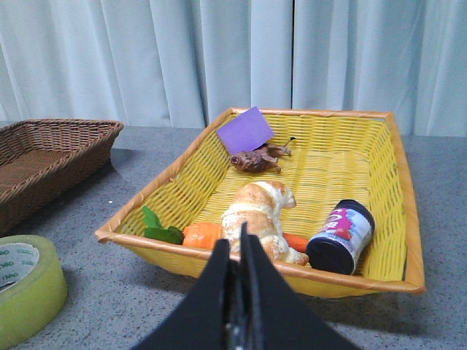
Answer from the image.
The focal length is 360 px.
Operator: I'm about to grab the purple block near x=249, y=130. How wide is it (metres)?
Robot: 0.078 metres
